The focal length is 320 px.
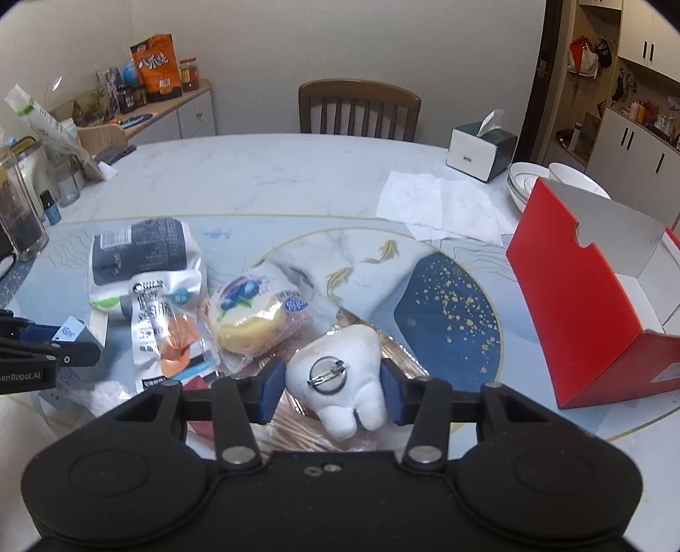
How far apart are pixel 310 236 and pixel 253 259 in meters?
0.071

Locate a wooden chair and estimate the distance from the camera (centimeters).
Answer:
(359, 90), 98.8 centimeters

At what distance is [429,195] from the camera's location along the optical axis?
1.366 feet

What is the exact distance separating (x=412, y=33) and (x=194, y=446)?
1.285m

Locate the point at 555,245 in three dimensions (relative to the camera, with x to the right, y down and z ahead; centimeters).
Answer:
(20.7, -4.2, 24.2)

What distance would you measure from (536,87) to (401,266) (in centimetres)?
309.5

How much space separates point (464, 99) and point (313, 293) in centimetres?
117.3

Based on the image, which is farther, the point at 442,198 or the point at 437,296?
the point at 442,198

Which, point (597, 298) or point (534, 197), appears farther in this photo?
point (534, 197)

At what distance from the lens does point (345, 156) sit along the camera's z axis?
1.665 feet

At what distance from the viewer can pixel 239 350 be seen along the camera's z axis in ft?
0.705

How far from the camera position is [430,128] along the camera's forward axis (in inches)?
43.98

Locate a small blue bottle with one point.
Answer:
(52, 208)

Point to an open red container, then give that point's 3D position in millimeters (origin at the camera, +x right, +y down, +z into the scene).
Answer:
[595,306], at (199, 12, 180)

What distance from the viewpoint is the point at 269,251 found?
1.079 ft

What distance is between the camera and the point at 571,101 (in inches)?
73.24

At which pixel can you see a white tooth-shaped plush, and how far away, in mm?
(357, 361), 132 mm

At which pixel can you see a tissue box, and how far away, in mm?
[480,153], 452 mm

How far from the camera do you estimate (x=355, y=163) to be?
489 mm

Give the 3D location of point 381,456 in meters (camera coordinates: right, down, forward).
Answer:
(0.010, 0.034, 0.057)

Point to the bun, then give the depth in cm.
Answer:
(255, 319), 21.3 cm

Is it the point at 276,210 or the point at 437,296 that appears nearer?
the point at 437,296

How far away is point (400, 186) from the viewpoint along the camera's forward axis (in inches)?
17.06
